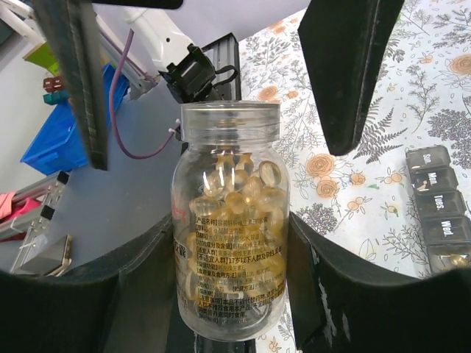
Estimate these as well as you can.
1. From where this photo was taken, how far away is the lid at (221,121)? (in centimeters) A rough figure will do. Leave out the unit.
10
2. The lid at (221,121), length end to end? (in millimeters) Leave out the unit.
39
